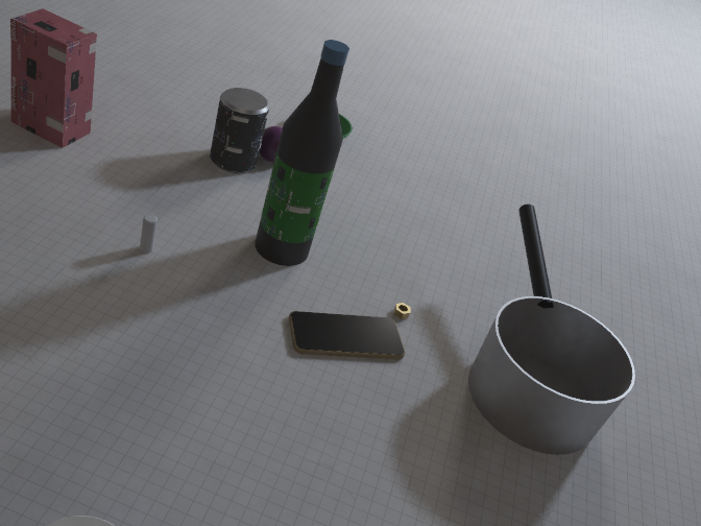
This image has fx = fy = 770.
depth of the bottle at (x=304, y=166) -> Approx. 93.4 centimeters
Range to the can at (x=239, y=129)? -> Approx. 111.9 centimeters
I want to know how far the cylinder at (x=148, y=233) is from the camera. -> Approx. 95.4 centimeters
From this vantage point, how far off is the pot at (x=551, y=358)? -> Approx. 101.4 centimeters
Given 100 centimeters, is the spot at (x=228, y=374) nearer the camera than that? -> Yes
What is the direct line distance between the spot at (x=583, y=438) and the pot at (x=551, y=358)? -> Approx. 14.5 centimeters
